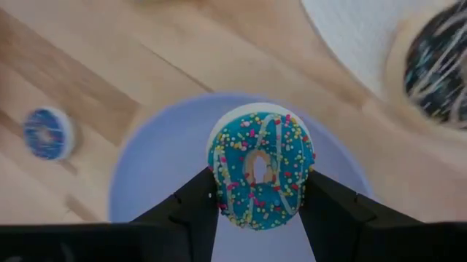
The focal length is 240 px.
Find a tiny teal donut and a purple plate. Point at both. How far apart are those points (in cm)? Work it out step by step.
Tiny teal donut: at (260, 131), depth ≈ 9.1 cm
Purple plate: at (163, 159), depth ≈ 19.1 cm
Offset across the image ≈ 7.0 cm
Depth offset = 19.1 − 9.1 = 10.0 cm
Total distance = √(offset across the image² + depth offset²) = √(7.0² + 10.0²) = 12.2 cm
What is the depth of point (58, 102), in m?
0.22
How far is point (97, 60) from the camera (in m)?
0.20
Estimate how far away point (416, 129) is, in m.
0.15
